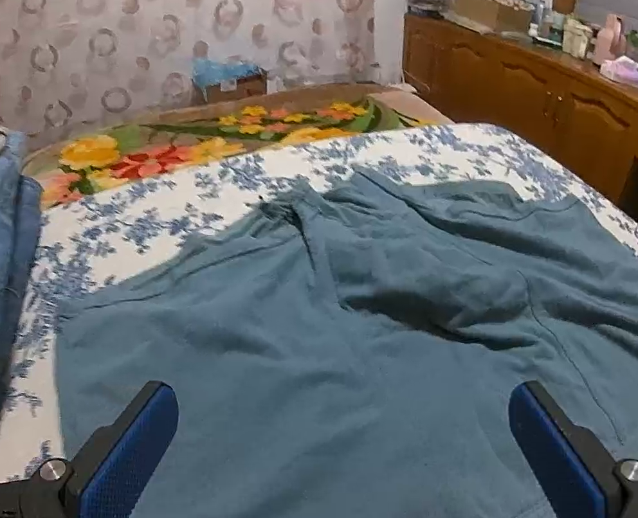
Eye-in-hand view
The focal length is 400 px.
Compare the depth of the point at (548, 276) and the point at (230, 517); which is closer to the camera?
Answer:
The point at (230, 517)
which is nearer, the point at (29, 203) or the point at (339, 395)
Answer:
The point at (339, 395)
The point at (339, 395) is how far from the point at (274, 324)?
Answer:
5.6 centimeters
